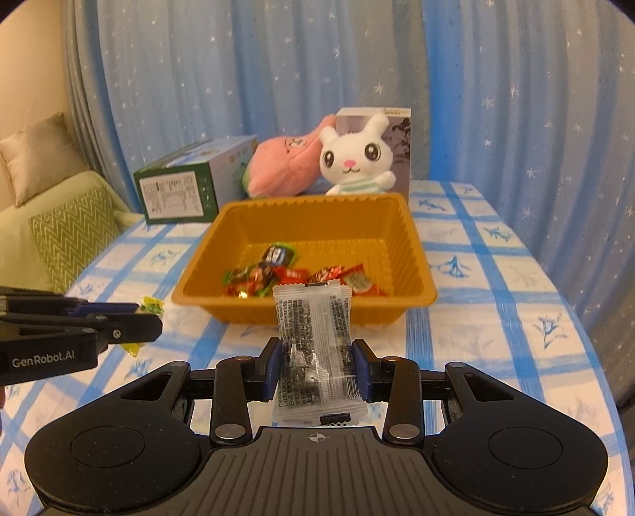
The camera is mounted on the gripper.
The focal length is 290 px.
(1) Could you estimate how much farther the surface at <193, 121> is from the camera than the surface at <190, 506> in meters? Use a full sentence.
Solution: In this image, the surface at <193, 121> is behind the surface at <190, 506> by roughly 0.821 meters.
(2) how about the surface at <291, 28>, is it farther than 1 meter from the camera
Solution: No.
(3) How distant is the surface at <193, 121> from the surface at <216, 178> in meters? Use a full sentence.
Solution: As the crow flies, the surface at <216, 178> to the surface at <193, 121> is 0.529 meters.
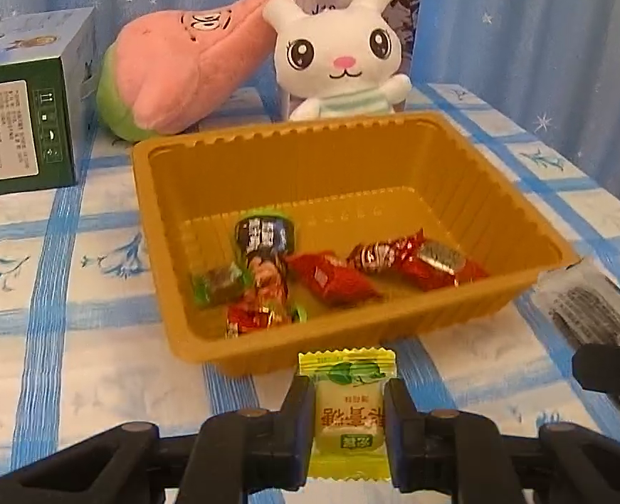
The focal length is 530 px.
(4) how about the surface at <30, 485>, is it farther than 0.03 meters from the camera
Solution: Yes.
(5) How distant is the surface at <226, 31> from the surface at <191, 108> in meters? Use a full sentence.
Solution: As the crow flies, the surface at <191, 108> to the surface at <226, 31> is 0.091 meters.
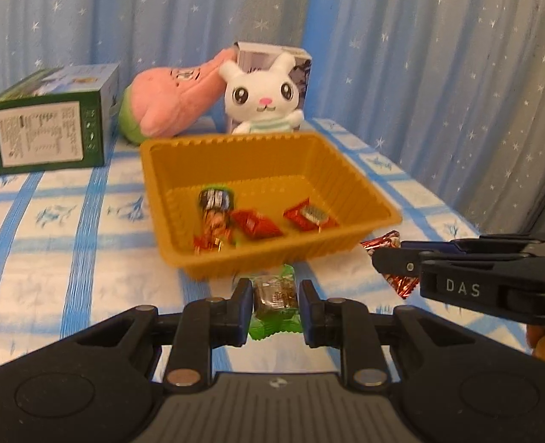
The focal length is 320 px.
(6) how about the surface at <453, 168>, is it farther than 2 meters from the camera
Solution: No.
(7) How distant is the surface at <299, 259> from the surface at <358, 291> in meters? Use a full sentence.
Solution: As the crow flies, the surface at <358, 291> to the surface at <299, 259> is 0.076 meters.
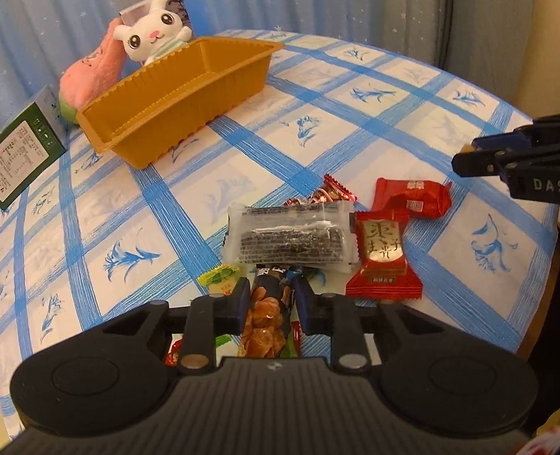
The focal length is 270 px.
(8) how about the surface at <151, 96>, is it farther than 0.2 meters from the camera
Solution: Yes.
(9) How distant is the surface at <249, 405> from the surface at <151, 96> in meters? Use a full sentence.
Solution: As the crow flies, the surface at <151, 96> to the surface at <249, 405> is 0.471 meters.
